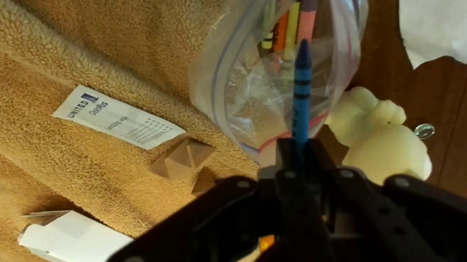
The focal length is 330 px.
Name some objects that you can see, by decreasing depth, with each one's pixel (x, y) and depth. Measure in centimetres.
brown pyramid: [183, 158]; 26.9 cm
cream rubber toy: [375, 134]; 23.5 cm

